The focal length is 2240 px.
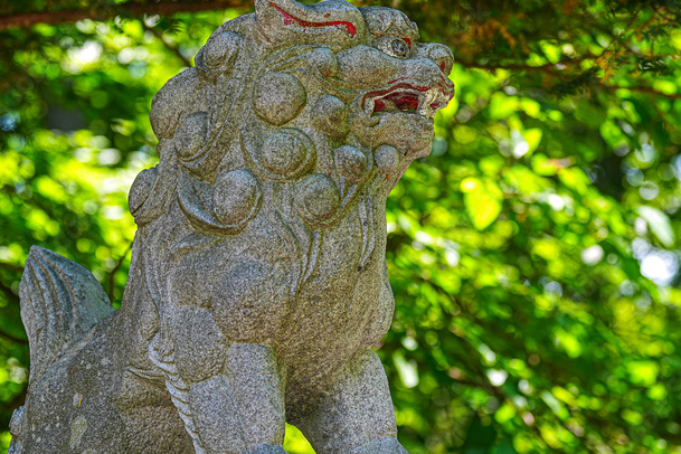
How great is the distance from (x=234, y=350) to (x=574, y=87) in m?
3.16

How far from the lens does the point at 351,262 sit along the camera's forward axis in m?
5.12

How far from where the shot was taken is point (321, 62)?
514 centimetres

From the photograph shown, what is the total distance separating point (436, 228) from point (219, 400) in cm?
653

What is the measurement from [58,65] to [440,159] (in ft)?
8.17

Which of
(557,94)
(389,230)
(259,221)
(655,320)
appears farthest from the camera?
(655,320)

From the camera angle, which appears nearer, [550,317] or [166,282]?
[166,282]

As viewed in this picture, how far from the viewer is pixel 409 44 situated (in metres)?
5.40

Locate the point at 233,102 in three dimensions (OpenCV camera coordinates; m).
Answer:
(-0.25, -0.29, 5.27)

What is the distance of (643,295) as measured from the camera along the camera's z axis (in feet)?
46.9

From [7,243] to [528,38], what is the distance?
378 cm

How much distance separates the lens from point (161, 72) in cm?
1393

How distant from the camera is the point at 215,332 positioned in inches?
199

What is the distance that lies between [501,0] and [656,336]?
3.56m

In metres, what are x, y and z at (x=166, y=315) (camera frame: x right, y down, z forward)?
(-0.41, 0.21, 5.24)

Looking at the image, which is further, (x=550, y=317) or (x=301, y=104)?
(x=550, y=317)

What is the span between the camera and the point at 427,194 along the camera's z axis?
1102 centimetres

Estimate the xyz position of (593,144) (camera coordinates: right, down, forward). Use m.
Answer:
(1.35, -0.44, 11.97)

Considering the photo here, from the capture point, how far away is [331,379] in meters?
5.40

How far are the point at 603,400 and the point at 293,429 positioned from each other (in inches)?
66.0

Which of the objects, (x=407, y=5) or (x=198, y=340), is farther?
(x=407, y=5)

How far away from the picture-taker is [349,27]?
5207mm

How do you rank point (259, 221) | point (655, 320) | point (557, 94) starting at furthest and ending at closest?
point (655, 320), point (557, 94), point (259, 221)
